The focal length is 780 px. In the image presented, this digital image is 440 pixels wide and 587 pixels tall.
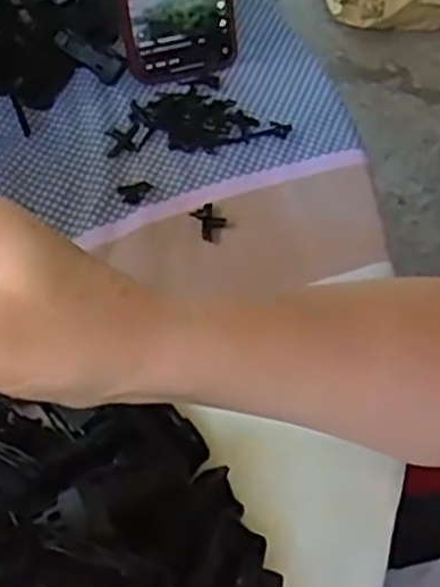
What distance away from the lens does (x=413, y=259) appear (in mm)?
1530

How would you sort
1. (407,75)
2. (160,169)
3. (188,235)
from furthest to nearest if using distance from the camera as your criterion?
(407,75), (160,169), (188,235)

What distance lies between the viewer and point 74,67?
0.501m

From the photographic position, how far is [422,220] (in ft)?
5.216

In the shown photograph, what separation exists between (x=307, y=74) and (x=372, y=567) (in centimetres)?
32.8

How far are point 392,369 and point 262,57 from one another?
1.022 feet

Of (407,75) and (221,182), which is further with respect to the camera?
(407,75)

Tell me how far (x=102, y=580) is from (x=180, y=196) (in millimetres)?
242

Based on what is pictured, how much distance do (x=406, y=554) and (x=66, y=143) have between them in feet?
0.994

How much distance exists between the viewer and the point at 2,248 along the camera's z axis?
23.0cm

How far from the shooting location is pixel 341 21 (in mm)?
2009

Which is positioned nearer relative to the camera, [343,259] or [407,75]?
[343,259]

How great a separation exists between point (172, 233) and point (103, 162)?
7.5 cm

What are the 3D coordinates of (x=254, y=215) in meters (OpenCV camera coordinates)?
(0.019, -0.044, 0.435)

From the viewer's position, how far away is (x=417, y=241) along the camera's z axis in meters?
1.560

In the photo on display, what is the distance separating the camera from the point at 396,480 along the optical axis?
1.130ft

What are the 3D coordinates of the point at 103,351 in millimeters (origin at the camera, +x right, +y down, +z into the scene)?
(-36, 17, 241)

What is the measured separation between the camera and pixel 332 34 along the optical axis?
205.5 cm

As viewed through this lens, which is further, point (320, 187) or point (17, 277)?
point (320, 187)

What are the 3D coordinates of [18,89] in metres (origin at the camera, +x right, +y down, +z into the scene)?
(-0.129, -0.131, 0.483)

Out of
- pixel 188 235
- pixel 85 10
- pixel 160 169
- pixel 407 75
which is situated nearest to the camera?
pixel 188 235

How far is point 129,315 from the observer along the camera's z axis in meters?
0.246

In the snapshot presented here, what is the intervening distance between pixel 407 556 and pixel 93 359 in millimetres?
276
